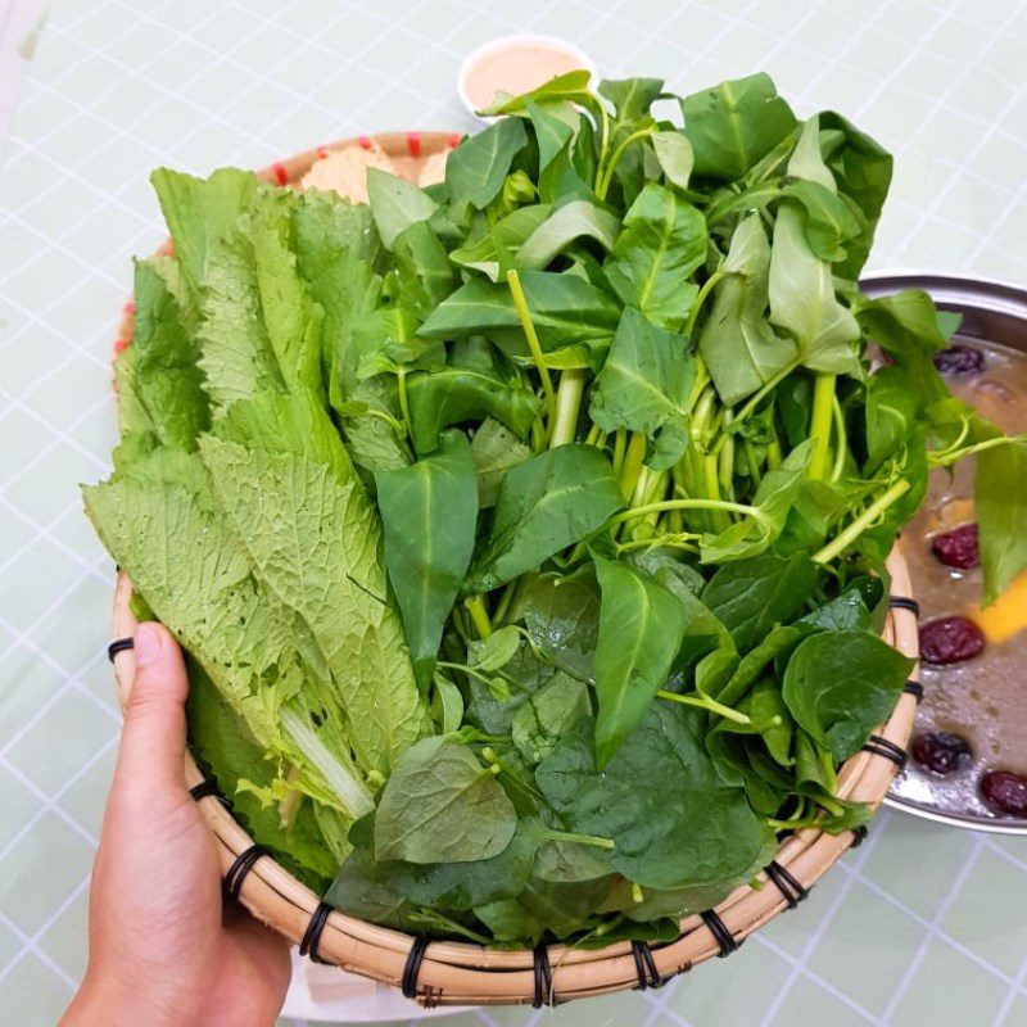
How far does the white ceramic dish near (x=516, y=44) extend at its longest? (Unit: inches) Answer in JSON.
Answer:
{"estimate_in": 2.8}
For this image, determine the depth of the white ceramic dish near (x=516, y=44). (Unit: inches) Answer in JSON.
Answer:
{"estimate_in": 33.7}
